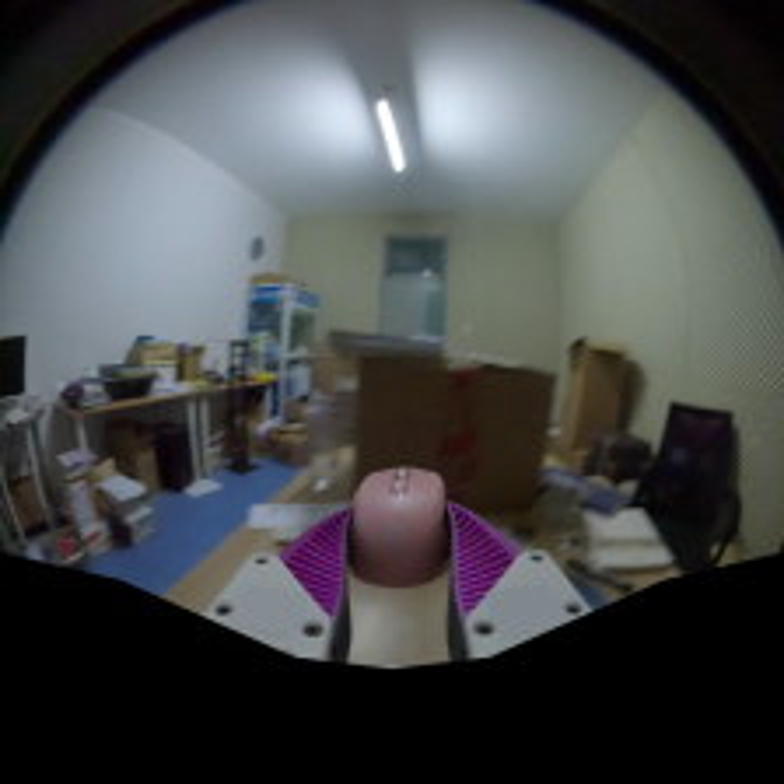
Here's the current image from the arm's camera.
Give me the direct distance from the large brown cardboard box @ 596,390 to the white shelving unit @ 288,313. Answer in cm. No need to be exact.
313
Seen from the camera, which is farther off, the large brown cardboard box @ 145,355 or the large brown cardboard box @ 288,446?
large brown cardboard box @ 288,446
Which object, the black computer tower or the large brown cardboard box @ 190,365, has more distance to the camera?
large brown cardboard box
